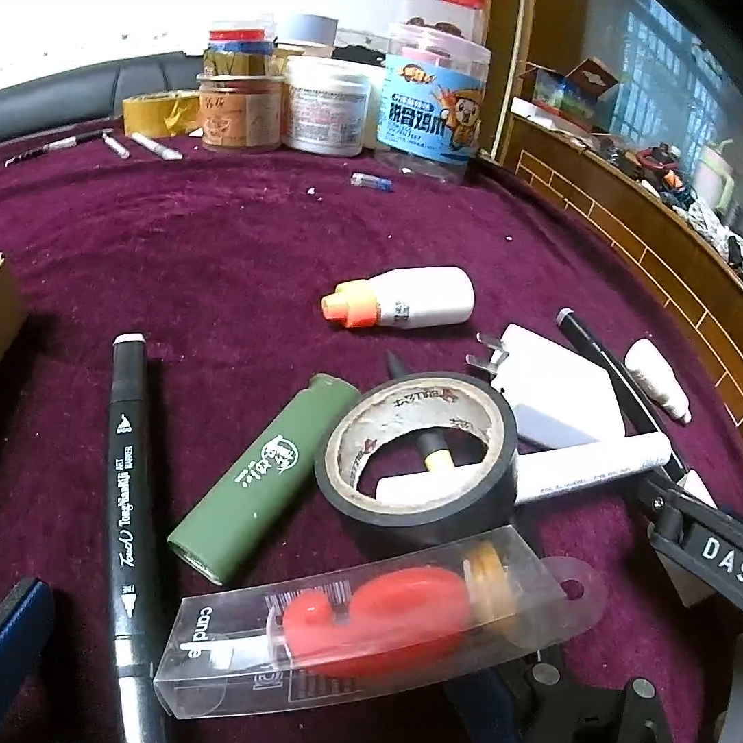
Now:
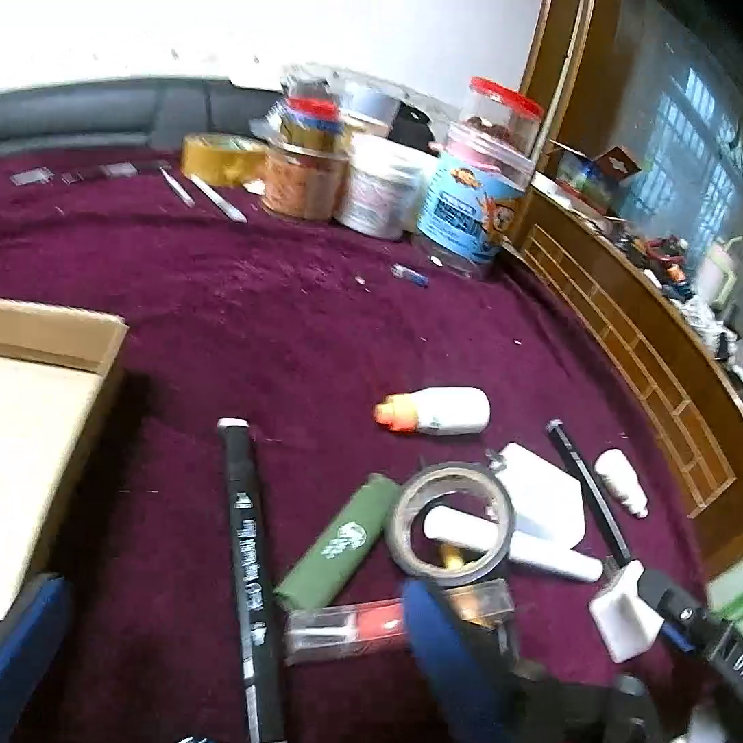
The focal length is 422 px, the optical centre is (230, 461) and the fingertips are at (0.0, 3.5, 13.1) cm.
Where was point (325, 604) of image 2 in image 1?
[240, 554]
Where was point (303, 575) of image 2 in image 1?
[206, 513]
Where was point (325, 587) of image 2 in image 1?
[236, 525]
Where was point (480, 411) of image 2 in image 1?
[462, 295]
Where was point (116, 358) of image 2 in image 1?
out of view
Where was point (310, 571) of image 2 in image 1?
[216, 507]
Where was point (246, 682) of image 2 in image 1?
[119, 669]
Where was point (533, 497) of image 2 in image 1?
[552, 396]
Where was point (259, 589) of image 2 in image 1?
[131, 538]
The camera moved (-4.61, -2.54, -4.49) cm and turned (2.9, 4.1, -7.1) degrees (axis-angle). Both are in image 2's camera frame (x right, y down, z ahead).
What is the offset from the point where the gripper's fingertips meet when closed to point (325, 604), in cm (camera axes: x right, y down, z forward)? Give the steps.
In image 1: (240, 554)
Lens distortion: small
Without the rotation = (240, 554) rotated by (-2.9, -4.1, 7.1) degrees = (197, 575)
Parallax in x = 197 − 325 = -128 px
Pixels from centre = 197 − 230 = -33 px
Depth = (focal length × move right − pixels from centre × move ahead) ÷ parallax = (422 × (-4.61) − (-33) × (-4.49)) ÷ (-128) = (-1945.42 − 148.17) ÷ (-128) = -2093.59 ÷ (-128) = 16.4 cm
Right of the camera ≈ 3.9 cm
Down from the camera ≈ 5.9 cm
Offset = (right, down, depth) − fingertips = (3.9, 5.9, 16.4) − (0.0, 3.5, 13.1) = (3.9, 2.4, 3.3) cm
Between the fingers? no
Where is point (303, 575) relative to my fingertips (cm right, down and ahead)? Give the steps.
In image 1: (206, 513)
Lens distortion: small
Without the rotation = (206, 513) rotated by (-2.9, -4.1, 7.1) degrees = (168, 530)
Parallax in x = 168 − 303 = -135 px
Pixels from centre = 168 − 230 = -62 px
Depth = (focal length × move right − pixels from centre × move ahead) ÷ parallax = (422 × (-4.61) − (-62) × (-4.49)) ÷ (-135) = (-1945.42 − 278.38) ÷ (-135) = -2223.8 ÷ (-135) = 16.5 cm
Right of the camera ≈ 3.0 cm
Down from the camera ≈ 4.6 cm
Offset = (right, down, depth) − fingertips = (3.0, 4.6, 16.5) − (0.0, 3.5, 13.1) = (3.0, 1.1, 3.4) cm
Between the fingers? no
